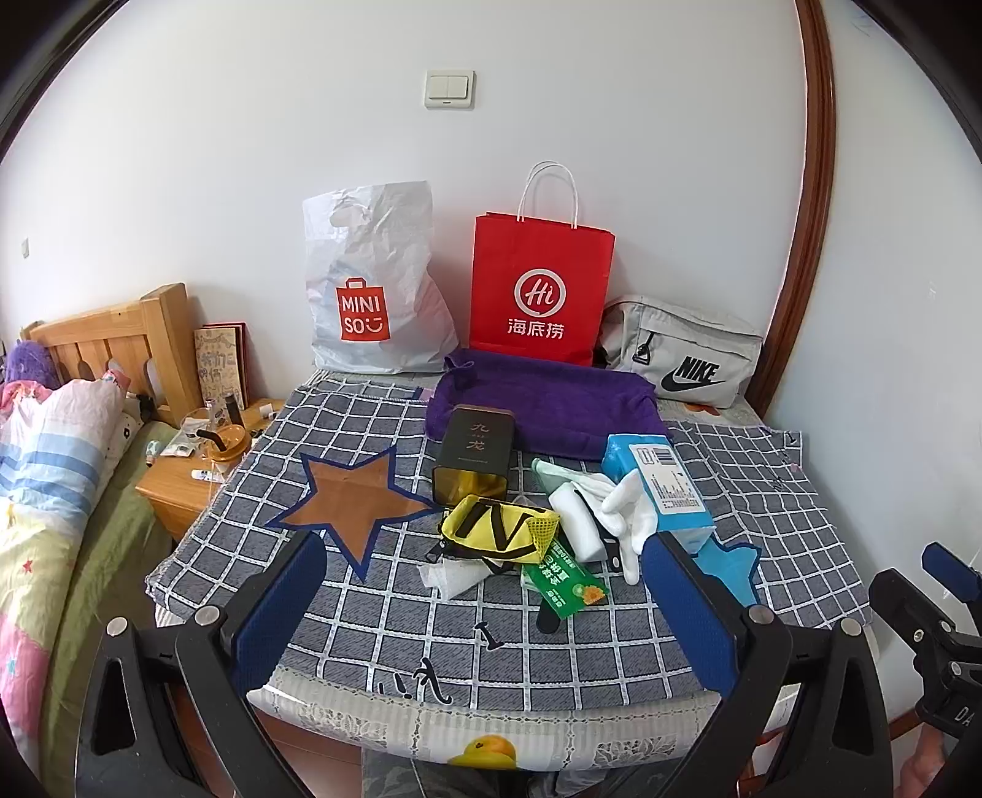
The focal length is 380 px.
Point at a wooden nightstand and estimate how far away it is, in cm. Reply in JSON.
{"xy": [178, 497], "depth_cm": 55.4}
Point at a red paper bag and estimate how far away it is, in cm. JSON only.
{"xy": [540, 275], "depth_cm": 57.9}
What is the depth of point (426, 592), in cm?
32.9
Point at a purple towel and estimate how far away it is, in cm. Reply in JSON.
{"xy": [568, 408], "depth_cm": 59.7}
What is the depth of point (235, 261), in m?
0.667
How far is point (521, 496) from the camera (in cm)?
42.2
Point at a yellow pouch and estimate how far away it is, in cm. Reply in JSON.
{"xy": [496, 530], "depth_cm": 34.8}
